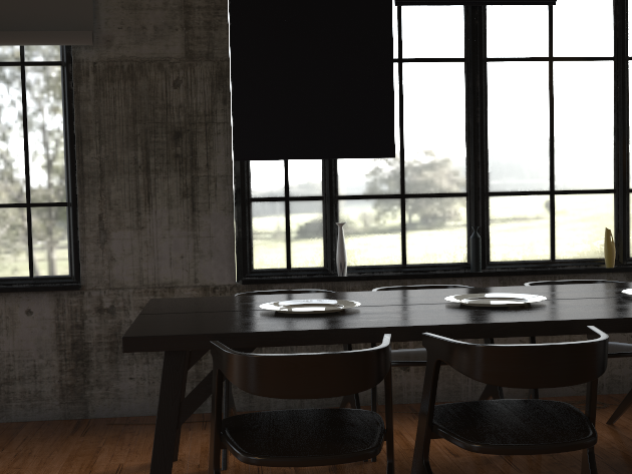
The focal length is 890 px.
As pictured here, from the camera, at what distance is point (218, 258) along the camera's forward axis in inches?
261

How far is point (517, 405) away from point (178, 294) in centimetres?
321

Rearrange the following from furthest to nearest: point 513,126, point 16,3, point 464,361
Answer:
point 513,126 > point 16,3 > point 464,361

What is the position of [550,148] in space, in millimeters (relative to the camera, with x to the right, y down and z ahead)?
(1828, -688, 6978)

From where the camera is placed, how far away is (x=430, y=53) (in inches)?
270

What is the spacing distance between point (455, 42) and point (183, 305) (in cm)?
323

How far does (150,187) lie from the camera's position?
656 centimetres

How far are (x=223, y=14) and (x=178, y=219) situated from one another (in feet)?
5.09

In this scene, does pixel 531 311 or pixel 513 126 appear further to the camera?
pixel 513 126

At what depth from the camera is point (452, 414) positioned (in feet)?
13.0

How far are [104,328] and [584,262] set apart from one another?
374 cm

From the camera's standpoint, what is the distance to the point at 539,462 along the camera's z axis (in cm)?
522

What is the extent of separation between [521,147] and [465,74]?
2.34 ft

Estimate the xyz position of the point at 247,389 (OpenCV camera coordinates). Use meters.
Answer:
(-0.26, 0.58, 3.36)

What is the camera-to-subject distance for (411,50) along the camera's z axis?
6.84 m

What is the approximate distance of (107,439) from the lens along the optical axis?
5.95 metres

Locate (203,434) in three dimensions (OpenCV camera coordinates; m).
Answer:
(-0.77, 1.35, 6.03)

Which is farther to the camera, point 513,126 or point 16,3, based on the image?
point 513,126

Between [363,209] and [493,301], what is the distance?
2.19m

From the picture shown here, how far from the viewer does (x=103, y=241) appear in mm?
6531

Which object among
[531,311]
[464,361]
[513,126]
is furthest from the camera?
[513,126]

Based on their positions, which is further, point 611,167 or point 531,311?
point 611,167

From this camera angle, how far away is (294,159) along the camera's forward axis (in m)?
6.69
